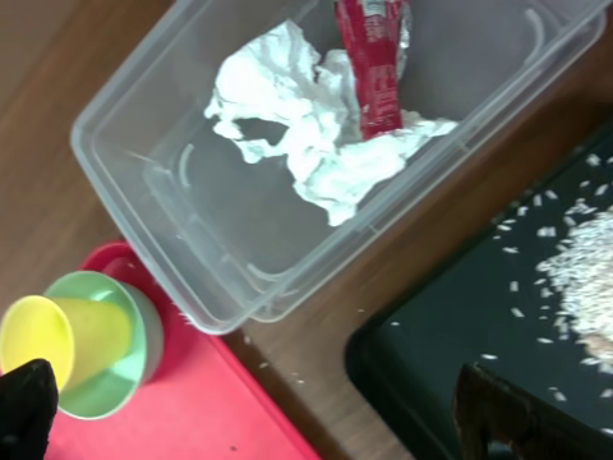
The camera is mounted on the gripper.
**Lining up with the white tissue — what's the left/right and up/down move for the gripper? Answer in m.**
0.014 m right and 0.040 m up.

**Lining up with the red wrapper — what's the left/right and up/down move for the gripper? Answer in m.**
0.082 m right and 0.063 m up.

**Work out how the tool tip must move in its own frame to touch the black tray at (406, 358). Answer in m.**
Move 0.108 m right, 0.135 m down and 0.159 m forward.

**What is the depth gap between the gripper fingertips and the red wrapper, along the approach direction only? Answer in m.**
The red wrapper: 0.244 m.

